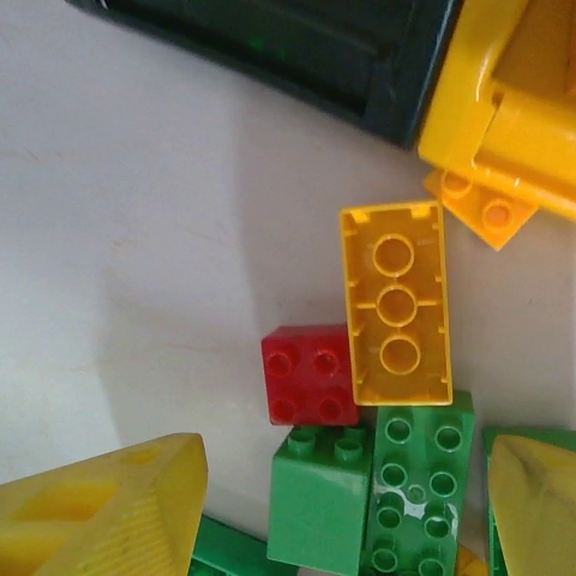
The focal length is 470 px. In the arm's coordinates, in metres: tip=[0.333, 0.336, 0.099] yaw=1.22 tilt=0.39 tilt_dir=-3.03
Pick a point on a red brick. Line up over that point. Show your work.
Red brick: pixel (309, 375)
Spot straight below the gripper: (381, 369)
Error right in the picture ~ -0.025 m
Error up in the picture ~ -0.004 m
Picture right, in the arm's axes = (cos(yaw), sin(yaw)) = (cos(1.22), sin(1.22)) = (0.344, 0.939)
Picture up, in the arm's axes = (-sin(yaw), cos(yaw)) = (-0.939, 0.344)
Move = error right * picture right + error up * picture up = -0.025 * (0.344, 0.939) + (-0.004) * (-0.939, 0.344) = (-0.005, -0.025) m
Goal = tip + move = (0.333, 0.336) + (-0.005, -0.025) = (0.328, 0.311) m
Length of the move = sqrt((-0.005)**2 + (-0.025)**2) = 0.025 m
Lined up before the move (within 0.02 m)? 0.025 >= 0.02, so no
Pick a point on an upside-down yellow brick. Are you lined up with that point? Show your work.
Upside-down yellow brick: pixel (396, 301)
Spot straight below the gripper: (381, 369)
Error right in the picture ~ 0.004 m
Error up in the picture ~ 0.022 m
Picture right, in the arm's axes = (cos(yaw), sin(yaw)) = (cos(1.22), sin(1.22)) = (0.344, 0.939)
Picture up, in the arm's axes = (-sin(yaw), cos(yaw)) = (-0.939, 0.344)
Move = error right * picture right + error up * picture up = 0.004 * (0.344, 0.939) + 0.022 * (-0.939, 0.344) = (-0.019, 0.011) m
Goal = tip + move = (0.333, 0.336) + (-0.019, 0.011) = (0.314, 0.347) m
Length of the move = sqrt((-0.019)**2 + 0.011**2) = 0.022 m
Lined up (within 0.02 m)? 0.022 >= 0.02, so no
